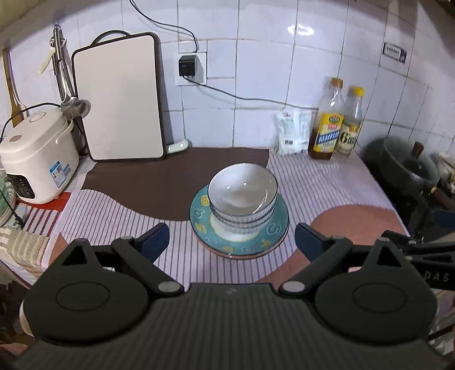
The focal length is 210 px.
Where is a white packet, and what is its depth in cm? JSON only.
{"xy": [293, 132], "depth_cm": 61.0}
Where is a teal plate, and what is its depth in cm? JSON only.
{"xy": [273, 232], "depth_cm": 40.6}
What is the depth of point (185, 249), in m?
0.402
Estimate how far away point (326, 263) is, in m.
0.073
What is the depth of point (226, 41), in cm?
46.8
